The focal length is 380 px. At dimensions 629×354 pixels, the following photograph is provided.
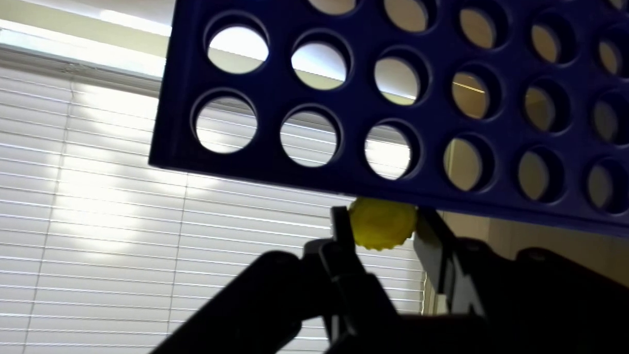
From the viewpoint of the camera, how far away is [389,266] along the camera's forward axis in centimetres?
78.5

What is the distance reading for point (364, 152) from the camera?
0.158 m

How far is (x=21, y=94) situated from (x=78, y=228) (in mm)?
233

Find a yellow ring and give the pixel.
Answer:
(382, 226)

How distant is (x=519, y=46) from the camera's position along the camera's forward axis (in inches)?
6.82

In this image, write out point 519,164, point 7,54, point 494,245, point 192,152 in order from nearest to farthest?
point 192,152 < point 519,164 < point 7,54 < point 494,245

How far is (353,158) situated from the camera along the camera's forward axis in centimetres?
15.7

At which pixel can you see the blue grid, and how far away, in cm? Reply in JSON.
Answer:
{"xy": [353, 108], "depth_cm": 15.8}

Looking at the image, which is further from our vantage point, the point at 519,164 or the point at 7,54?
the point at 7,54

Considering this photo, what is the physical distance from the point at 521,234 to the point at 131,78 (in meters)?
0.880

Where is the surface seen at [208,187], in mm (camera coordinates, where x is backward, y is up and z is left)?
(-690, -18, 194)

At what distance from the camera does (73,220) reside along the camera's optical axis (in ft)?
2.036

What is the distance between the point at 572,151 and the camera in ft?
0.571

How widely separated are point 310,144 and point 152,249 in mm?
339

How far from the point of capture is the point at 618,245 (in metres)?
0.934

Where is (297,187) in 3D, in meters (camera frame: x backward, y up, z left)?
(-0.156, -0.004, 0.007)

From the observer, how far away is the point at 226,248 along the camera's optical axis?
0.693 metres

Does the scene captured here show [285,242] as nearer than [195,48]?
No

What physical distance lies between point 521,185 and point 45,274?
69.1cm
